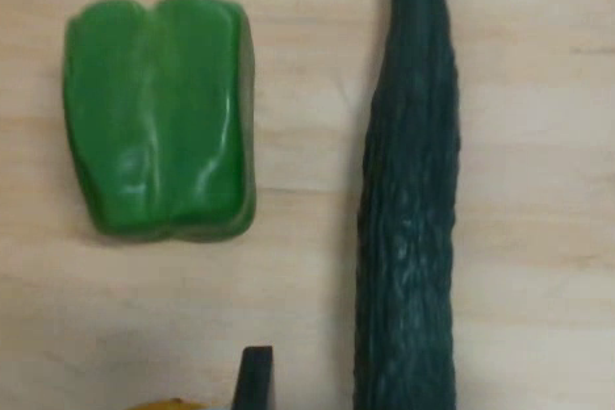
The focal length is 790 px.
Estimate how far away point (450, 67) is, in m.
0.293
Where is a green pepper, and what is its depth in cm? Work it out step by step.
Location: (157, 79)
Edge pixels: (156, 5), (161, 237)
Apparent size = sqrt((161 - 156)^2 + (237 - 5)^2) = 232 px
Actual size ≈ 7.6 cm
Depth = focal length * actual size / apparent size = 790 * 7.6 / 232 = 25.9 cm
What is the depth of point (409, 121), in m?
0.282
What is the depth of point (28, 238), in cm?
30.1
